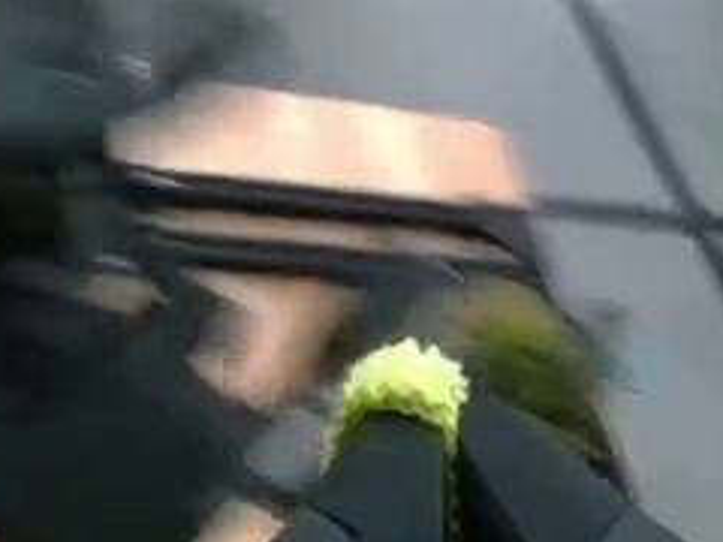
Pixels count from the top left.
1. what is distance of point (477, 507) to the camera
In cm, please.
Roughly 8.1 cm
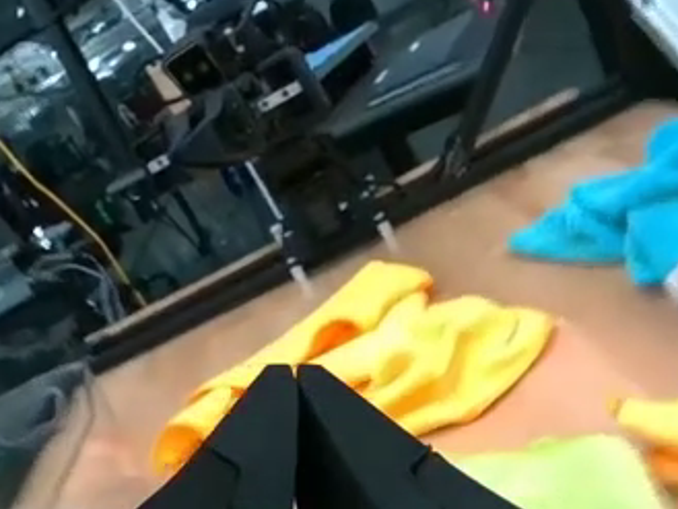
2. what is distance of point (60, 221) to the camera
In cm, please.
Roughly 308.6 cm
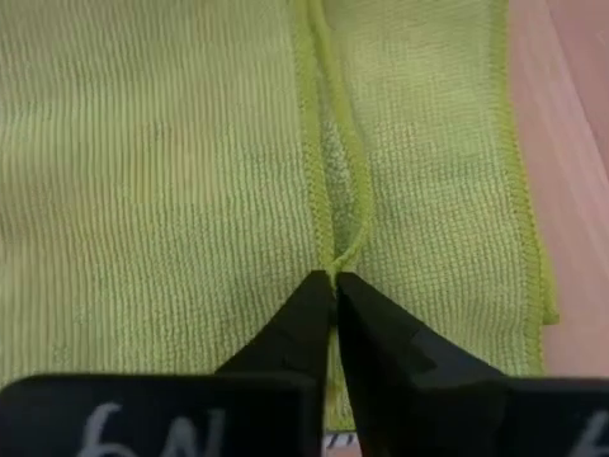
3. what is distance of point (396, 19) to the camera
In cm, please.
Roughly 13.6 cm
